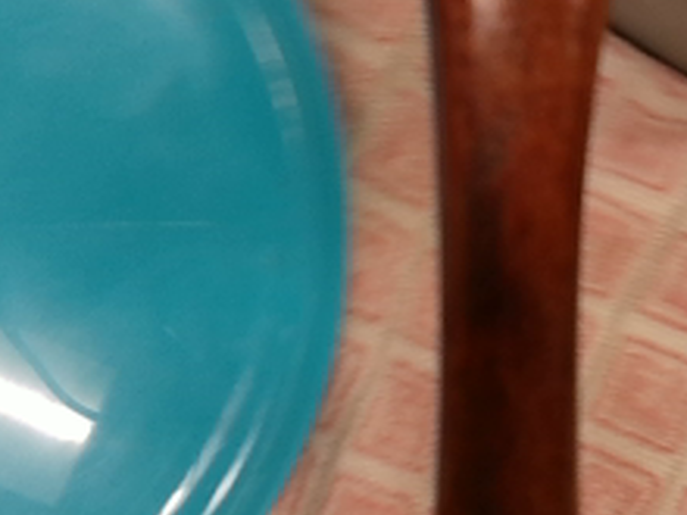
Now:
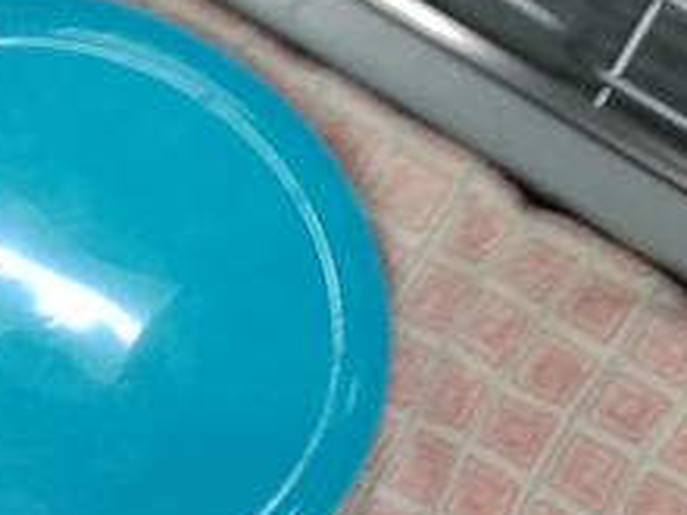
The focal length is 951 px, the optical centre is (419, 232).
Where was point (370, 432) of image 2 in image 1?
[334, 357]
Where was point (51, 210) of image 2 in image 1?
out of view
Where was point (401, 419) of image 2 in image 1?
[378, 339]
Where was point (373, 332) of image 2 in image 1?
[324, 201]
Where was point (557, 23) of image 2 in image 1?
out of view
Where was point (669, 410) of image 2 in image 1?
out of view
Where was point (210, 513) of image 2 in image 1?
out of view
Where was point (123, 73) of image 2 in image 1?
out of view
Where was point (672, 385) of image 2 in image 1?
out of view
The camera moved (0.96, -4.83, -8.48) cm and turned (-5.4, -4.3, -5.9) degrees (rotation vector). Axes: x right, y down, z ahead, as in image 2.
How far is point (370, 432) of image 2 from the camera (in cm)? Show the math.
Match in image 1: (334, 357)
Lens distortion: small
Corrected for the turn = (334, 357) rotated by (5.4, 4.3, 5.9) degrees = (398, 261)
Shift in y = 261 - 432 = -171 px
Pixels from centre = 261 - 232 = 29 px
Depth = (focal length * move down - pixels from centre * move ahead) / shift = (951 * (-4.83) - 29 * (-8.48)) / (-171) = (-4593.33 - (-245.92)) / (-171) = -4347.41 / (-171) = 25.4 cm
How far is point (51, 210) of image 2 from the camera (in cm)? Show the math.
Match in image 1: out of view, so can't triangulate
Estimated depth: about 24.5 cm
